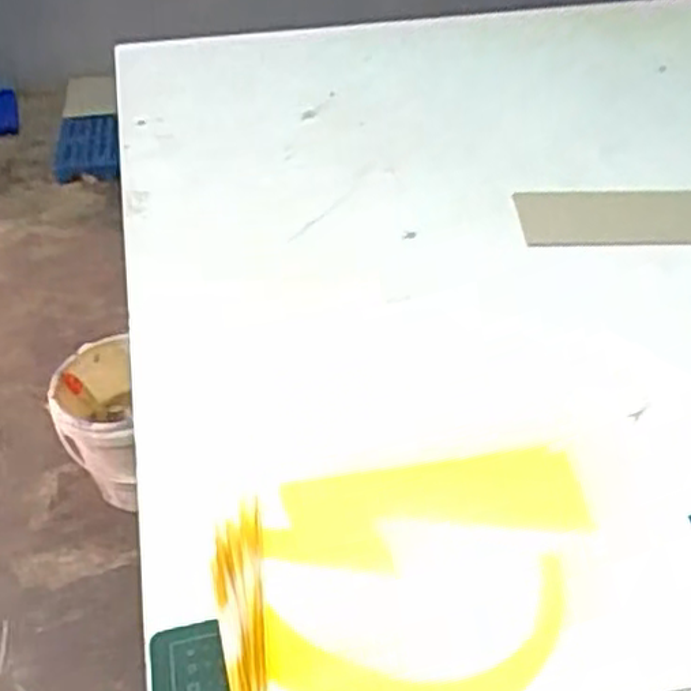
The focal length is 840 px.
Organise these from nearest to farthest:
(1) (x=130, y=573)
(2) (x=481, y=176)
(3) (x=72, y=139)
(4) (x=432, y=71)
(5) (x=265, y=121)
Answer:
(2) (x=481, y=176), (5) (x=265, y=121), (4) (x=432, y=71), (1) (x=130, y=573), (3) (x=72, y=139)

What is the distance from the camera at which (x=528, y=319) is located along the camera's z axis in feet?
2.42

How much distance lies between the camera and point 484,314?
2.453 feet

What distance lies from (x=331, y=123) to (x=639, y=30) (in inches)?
17.17

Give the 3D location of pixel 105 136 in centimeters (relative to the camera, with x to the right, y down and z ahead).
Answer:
(-58.0, -50.3, 216.0)

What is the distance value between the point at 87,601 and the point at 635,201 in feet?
3.23

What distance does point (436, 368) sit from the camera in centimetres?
84.7

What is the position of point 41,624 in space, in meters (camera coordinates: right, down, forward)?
(-0.451, 0.416, 1.252)

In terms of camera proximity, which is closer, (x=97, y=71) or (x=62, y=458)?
(x=62, y=458)

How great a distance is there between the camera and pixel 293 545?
35.7cm

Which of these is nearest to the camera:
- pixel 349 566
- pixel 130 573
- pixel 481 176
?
pixel 349 566

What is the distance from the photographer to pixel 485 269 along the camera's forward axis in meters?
0.71

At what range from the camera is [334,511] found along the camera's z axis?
0.37 m

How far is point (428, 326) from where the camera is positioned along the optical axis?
80.8 cm

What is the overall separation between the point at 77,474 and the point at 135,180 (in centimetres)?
78.2

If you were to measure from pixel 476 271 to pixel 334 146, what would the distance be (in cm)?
20.6

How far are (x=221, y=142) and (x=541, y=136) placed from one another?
306 mm

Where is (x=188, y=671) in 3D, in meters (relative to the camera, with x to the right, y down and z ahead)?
(-0.077, 0.161, 0.408)

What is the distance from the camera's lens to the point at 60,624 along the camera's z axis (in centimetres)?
124.8

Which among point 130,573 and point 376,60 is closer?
point 376,60

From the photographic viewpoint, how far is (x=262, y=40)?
1078 mm

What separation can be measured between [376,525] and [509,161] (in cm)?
52.2
